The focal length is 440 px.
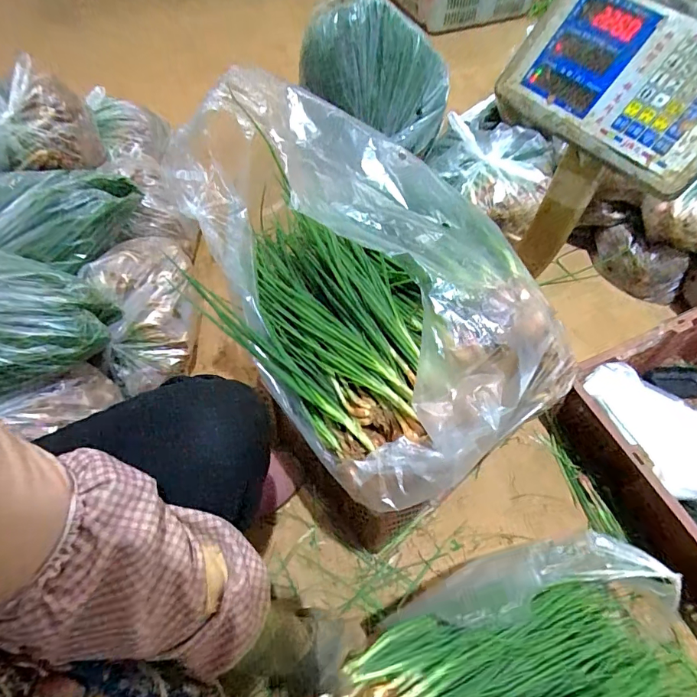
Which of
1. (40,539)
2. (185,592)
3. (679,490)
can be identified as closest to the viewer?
(40,539)

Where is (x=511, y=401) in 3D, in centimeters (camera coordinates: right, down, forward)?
(13.2, 4.2, 35.8)

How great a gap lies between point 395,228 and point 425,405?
178 mm

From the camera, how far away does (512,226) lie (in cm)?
87.3

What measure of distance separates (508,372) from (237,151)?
1.288ft

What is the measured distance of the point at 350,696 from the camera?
0.464 metres

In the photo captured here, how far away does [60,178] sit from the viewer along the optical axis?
2.520 ft

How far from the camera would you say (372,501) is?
0.420 metres

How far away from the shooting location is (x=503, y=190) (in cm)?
83.9

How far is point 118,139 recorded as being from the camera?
1.026 metres

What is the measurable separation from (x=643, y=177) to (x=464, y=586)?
484 mm

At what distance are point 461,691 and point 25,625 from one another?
43.9 cm

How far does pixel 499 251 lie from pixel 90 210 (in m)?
0.678

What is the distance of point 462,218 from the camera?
1.557 feet

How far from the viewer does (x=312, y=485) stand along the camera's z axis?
72.9 cm

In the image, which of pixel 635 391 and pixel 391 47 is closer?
pixel 635 391

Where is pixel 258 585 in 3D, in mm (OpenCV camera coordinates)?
(-72, 192, 366)

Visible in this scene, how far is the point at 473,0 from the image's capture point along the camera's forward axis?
1392 mm

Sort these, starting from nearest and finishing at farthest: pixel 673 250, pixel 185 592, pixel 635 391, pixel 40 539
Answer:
pixel 40 539 → pixel 185 592 → pixel 635 391 → pixel 673 250

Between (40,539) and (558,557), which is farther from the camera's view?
(558,557)

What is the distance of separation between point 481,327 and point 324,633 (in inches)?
12.85

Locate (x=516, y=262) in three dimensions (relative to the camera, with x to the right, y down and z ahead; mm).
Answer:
(167, -86, 435)

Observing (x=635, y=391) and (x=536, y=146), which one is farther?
(x=536, y=146)
